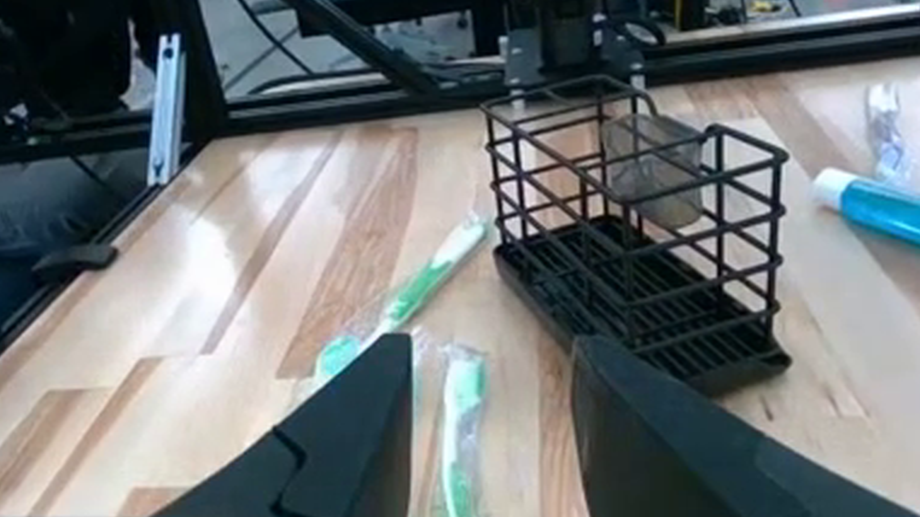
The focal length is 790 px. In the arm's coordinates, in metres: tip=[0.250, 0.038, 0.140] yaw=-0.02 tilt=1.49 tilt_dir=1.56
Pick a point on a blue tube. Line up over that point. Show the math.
Blue tube: pixel (909, 216)
Where the gripper would land: below the image
Offset right in the image ≈ 0.228 m
Offset up in the image ≈ 0.283 m
Image right, in the arm's axes = (cos(yaw), sin(yaw)) = (cos(-0.02), sin(-0.02)) = (1.000, -0.020)
Image up, in the arm's axes = (-sin(yaw), cos(yaw)) = (0.020, 1.000)
Move = offset right × image right + offset up × image up = 0.228 × (1.000, -0.020) + 0.283 × (0.020, 1.000) = (0.234, 0.278) m
Target = tip + move = (0.250, 0.038) + (0.234, 0.278) = (0.484, 0.316) m
Length of the move = √(0.234² + 0.278²) = 0.363 m
Lined up before the move (within 0.02 m)? 0.363 ≥ 0.02, so no
